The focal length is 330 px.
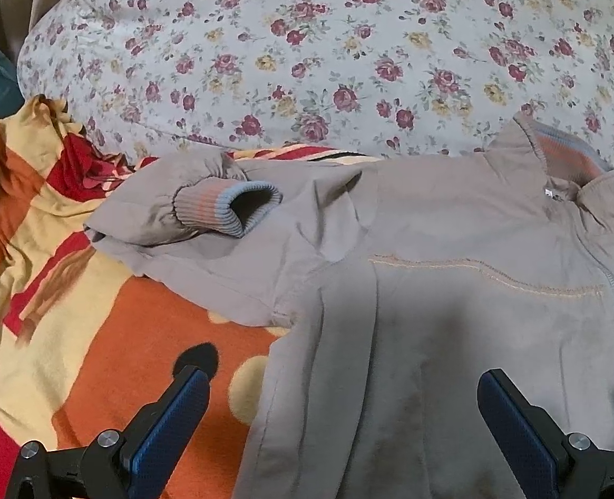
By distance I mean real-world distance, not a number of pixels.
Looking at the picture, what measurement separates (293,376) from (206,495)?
0.07 metres

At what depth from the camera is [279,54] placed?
0.34m

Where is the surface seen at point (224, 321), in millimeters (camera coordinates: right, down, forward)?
(-51, 43, 192)

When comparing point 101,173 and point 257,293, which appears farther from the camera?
point 101,173

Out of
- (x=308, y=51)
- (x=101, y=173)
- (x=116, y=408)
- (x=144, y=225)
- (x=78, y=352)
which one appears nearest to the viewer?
(x=116, y=408)

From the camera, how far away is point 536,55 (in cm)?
26.9

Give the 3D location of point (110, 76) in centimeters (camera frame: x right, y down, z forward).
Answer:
(-31.1, -27.5, 38.6)

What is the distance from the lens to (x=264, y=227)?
0.21m

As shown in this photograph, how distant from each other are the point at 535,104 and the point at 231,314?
0.38 meters

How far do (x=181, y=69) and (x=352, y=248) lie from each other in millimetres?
353

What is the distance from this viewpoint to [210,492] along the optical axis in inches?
4.48

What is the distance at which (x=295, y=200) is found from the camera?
229 millimetres

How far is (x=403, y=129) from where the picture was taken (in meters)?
0.33

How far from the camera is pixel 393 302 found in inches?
6.55

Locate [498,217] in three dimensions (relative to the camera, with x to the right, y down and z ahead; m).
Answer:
(0.164, -0.032, 0.245)

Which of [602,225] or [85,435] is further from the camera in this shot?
[602,225]

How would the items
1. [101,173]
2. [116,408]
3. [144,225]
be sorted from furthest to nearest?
[101,173] > [144,225] > [116,408]

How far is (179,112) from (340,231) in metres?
0.29

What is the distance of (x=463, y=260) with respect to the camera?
7.59 inches

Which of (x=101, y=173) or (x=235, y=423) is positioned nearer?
(x=235, y=423)

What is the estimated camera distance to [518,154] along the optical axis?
0.27 m

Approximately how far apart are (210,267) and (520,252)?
0.22 metres

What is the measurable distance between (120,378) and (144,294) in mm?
67
